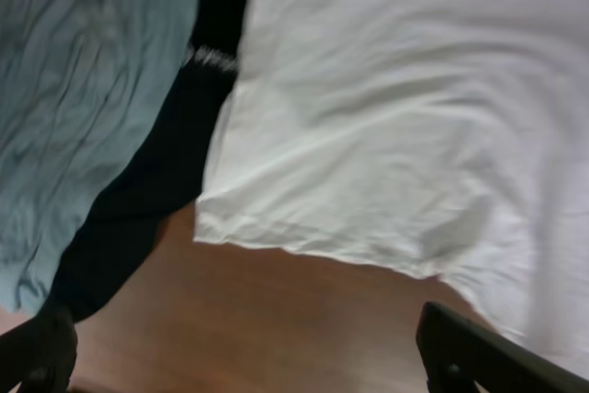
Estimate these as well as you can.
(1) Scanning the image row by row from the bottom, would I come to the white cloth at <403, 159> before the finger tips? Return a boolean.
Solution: False.
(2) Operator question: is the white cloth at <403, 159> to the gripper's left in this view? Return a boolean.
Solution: False
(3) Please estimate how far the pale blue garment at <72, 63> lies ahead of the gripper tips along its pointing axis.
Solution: 32 cm from the fingertips.
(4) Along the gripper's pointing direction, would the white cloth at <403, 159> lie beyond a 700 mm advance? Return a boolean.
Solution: False
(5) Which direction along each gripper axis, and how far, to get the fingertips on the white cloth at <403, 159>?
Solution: It's 16 cm to the right, 6 cm down and 29 cm forward.
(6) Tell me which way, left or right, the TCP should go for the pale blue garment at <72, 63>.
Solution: The answer is left.
